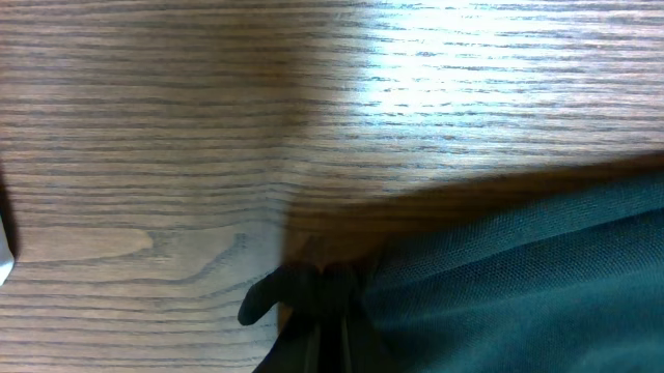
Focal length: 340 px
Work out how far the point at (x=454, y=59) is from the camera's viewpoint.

Estimated at 0.112 meters.

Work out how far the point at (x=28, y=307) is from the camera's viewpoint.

Estimated at 0.153 meters.

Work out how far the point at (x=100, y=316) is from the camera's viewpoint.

Estimated at 0.154 meters.

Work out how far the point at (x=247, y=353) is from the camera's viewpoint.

Estimated at 0.161 meters.

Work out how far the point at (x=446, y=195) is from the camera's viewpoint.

Estimated at 0.129 meters.

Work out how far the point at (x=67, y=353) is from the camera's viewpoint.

Estimated at 0.163 meters.

